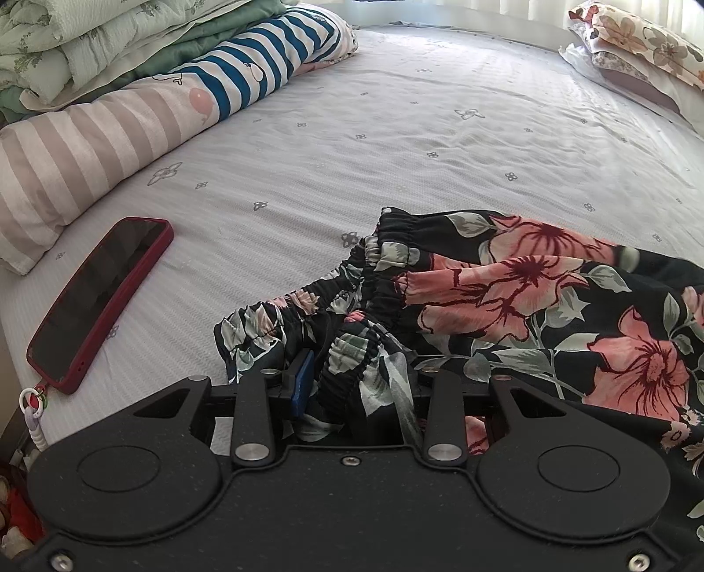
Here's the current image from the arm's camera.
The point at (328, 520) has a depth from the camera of 4 cm.
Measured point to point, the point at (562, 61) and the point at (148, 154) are 138 cm apart.
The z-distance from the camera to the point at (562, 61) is 87 cm.
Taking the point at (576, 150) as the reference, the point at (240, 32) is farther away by 12 cm.
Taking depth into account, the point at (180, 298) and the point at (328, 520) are 20 cm apart.
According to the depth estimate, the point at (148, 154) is 33 cm from the camera.
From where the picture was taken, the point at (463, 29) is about 115 cm away.
